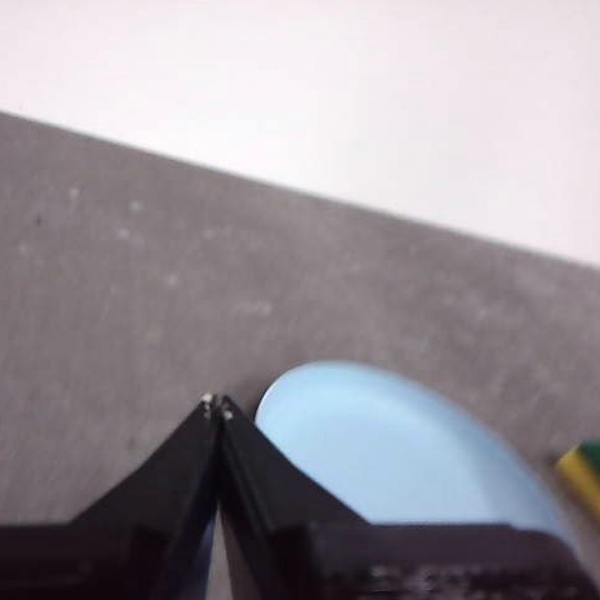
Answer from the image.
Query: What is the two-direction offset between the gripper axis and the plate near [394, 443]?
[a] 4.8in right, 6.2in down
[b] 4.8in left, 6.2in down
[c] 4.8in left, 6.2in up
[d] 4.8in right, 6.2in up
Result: a
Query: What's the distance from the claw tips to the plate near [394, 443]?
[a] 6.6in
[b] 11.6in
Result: b
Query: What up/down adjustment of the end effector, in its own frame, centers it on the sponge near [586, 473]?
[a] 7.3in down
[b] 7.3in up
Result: a
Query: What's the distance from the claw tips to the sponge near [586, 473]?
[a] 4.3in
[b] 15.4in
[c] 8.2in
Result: b
